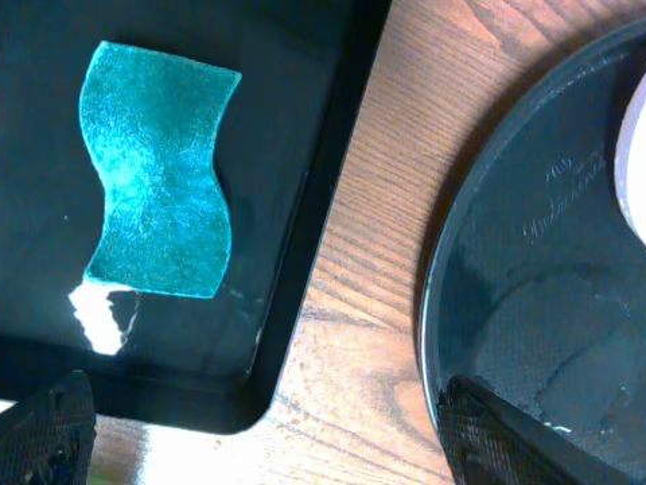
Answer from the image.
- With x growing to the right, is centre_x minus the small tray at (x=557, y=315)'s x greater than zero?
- no
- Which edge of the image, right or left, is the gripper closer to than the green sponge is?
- right
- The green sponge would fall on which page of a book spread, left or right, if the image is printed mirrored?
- right
